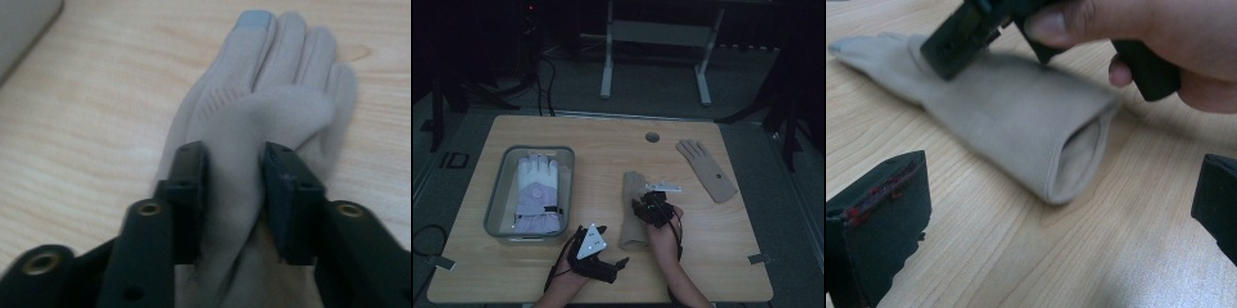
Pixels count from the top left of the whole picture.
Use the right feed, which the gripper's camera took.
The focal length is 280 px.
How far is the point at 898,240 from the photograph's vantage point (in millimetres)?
71

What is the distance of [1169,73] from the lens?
155mm

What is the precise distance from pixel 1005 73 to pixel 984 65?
0.01 meters

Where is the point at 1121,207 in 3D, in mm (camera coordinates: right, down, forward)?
(48, 28, 147)

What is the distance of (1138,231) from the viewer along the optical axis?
5.41 inches

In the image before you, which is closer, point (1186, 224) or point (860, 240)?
point (860, 240)

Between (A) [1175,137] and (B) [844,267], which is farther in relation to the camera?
(A) [1175,137]

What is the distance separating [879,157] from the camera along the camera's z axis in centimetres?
16.6

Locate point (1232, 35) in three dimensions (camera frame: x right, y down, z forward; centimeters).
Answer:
(8.6, -5.1, 11.7)

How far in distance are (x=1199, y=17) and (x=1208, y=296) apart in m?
0.12

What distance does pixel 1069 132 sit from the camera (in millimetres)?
151

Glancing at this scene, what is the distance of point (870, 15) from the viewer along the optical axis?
12.32 inches

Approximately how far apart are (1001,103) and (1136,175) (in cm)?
9.1

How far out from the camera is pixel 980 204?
14.5cm

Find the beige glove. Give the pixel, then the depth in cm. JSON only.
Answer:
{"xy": [1072, 159], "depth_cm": 16.4}

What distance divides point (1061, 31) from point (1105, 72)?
0.11 meters

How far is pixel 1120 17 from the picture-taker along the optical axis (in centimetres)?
12.8

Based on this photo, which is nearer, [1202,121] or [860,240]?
[860,240]
